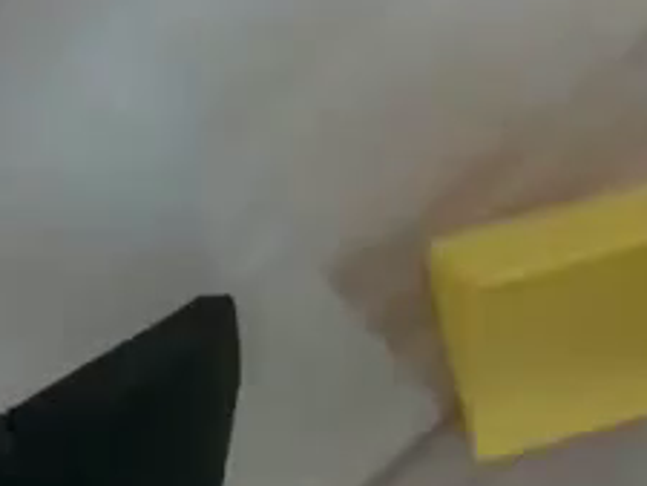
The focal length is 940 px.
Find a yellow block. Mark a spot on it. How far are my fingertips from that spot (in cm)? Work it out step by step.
Where the fingertips would meet: pixel (481, 339), depth ~ 11.0 cm
Yellow block: pixel (588, 291), depth ~ 9.5 cm
Forward = object depth - fingertip depth = 9.5 - 11.0 = -1.5 cm
Right of the fingertips ~ 1.0 cm
Down from the fingertips ~ -0.7 cm
Straight-line distance = sqrt(forward**2 + right**2 + down**2) = sqrt((-1.5)**2 + 1.0**2 + (-0.7)**2) = 1.9 cm
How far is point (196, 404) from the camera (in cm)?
8.9
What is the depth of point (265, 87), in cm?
10.9
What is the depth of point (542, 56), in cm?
11.2
